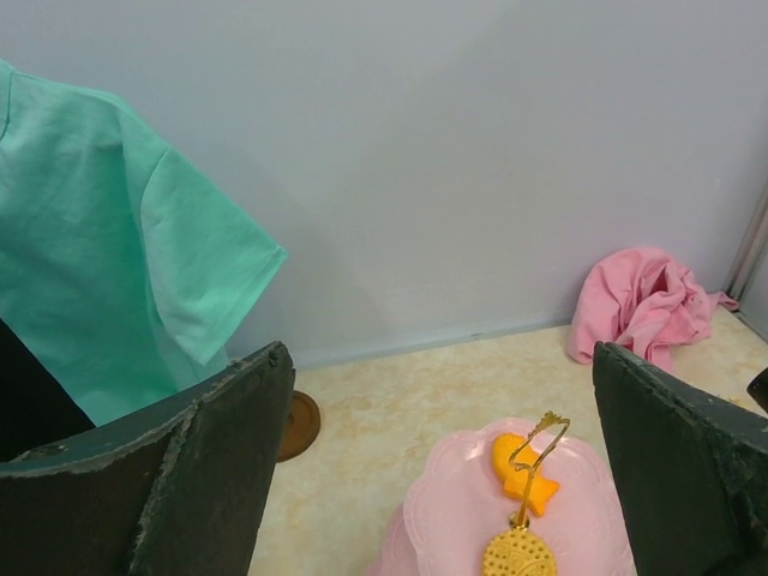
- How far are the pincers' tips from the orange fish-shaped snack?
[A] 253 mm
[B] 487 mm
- A
